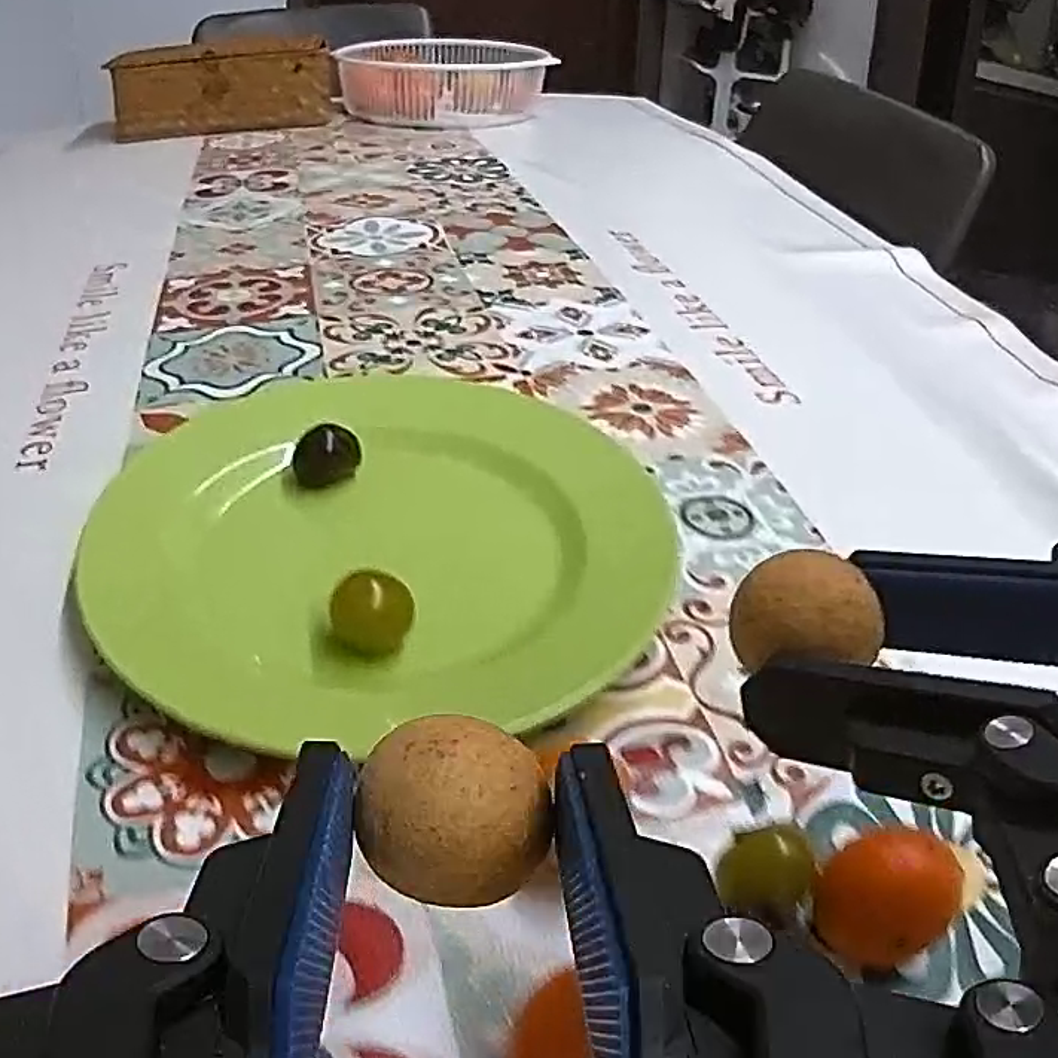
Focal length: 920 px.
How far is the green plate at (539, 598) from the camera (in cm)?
32.8
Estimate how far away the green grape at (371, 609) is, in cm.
29.6
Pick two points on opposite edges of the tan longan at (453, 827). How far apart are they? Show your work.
True span ≈ 2.7 cm
Edge pixels: (452, 908), (456, 715)
Apparent span = √((456 - 452)² + (908 - 715)²) = 193 px
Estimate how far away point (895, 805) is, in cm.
25.5
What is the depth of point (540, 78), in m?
0.96
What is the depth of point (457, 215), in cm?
68.6
